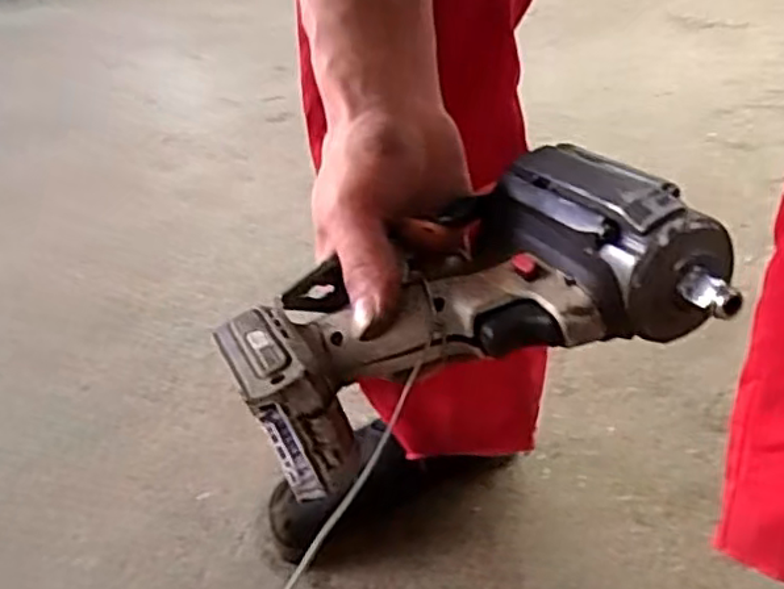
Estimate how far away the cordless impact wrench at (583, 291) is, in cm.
34.3
